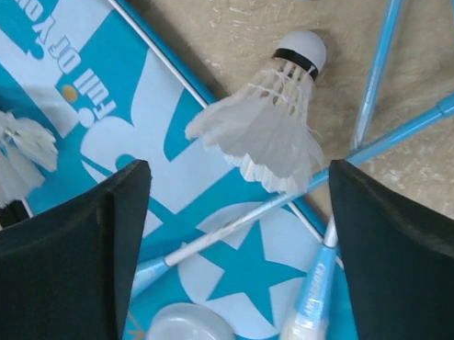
Question: Would you say the white feather shuttlecock at (2, 142) is less than 50 centimetres from the gripper's fingertips?
Answer: Yes

